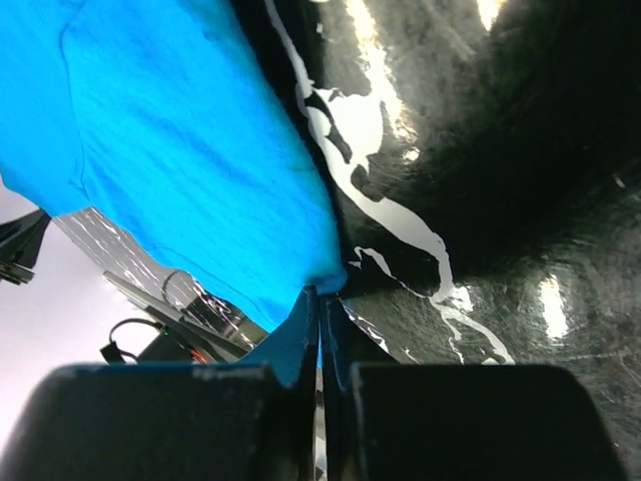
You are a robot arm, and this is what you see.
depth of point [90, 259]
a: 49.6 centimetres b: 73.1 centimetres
b: 73.1 centimetres

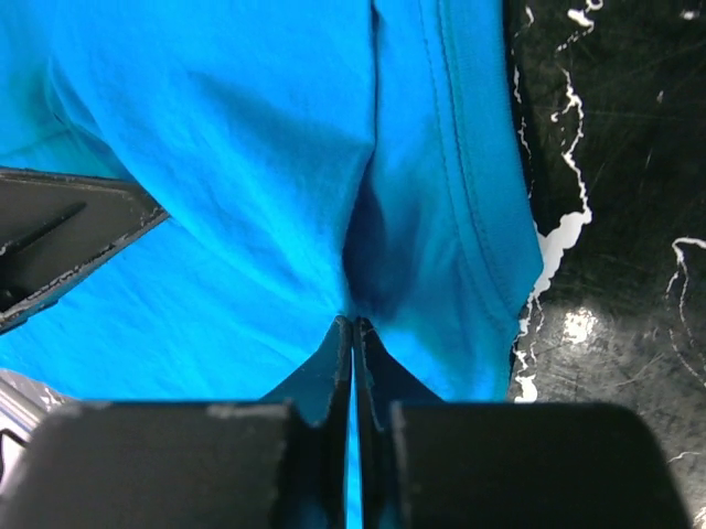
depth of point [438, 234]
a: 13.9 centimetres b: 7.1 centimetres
a: 13.9 centimetres

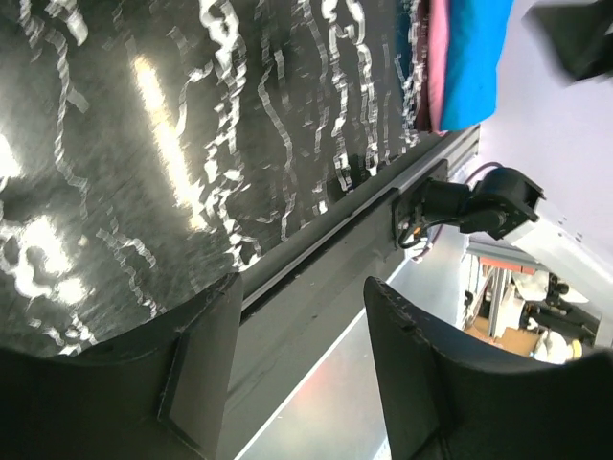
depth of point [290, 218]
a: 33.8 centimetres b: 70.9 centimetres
a: 33.8 centimetres

